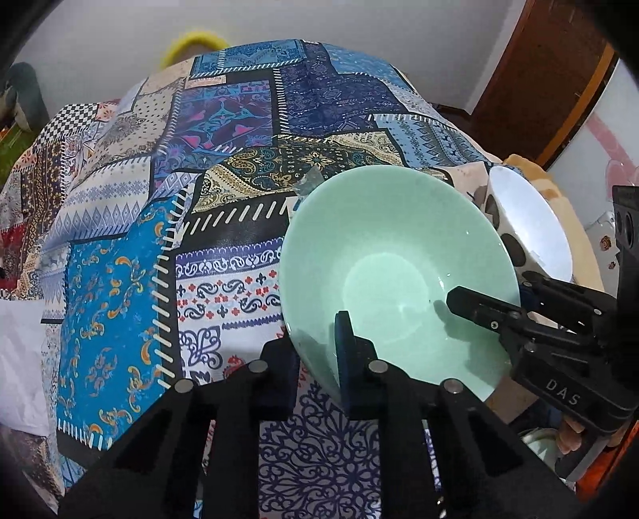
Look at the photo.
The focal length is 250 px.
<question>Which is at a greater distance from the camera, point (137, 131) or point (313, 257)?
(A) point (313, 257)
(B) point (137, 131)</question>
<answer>B</answer>
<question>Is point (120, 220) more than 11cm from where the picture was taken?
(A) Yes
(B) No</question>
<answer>A</answer>
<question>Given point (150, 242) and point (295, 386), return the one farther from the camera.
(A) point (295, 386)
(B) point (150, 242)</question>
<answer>B</answer>
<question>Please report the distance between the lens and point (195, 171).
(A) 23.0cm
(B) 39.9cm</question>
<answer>A</answer>
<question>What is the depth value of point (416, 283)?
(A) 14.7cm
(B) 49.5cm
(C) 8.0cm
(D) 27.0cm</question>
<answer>A</answer>
